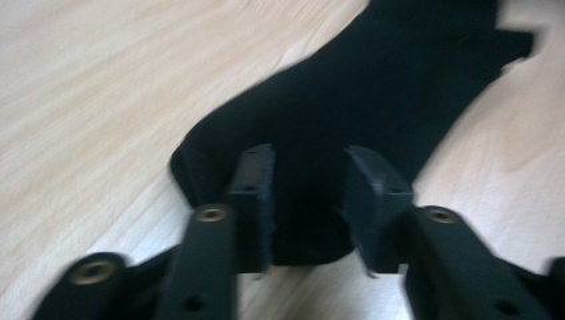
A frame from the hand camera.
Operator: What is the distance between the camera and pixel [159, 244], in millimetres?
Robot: 118 mm.
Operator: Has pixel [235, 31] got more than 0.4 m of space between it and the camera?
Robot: nope
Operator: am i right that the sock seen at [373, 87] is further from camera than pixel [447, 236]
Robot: yep
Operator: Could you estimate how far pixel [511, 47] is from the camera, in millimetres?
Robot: Roughly 171 mm.
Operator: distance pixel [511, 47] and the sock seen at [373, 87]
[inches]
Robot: That's roughly 3.6 in.
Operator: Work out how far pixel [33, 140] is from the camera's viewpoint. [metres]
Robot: The camera is 0.141 m from pixel [33, 140].
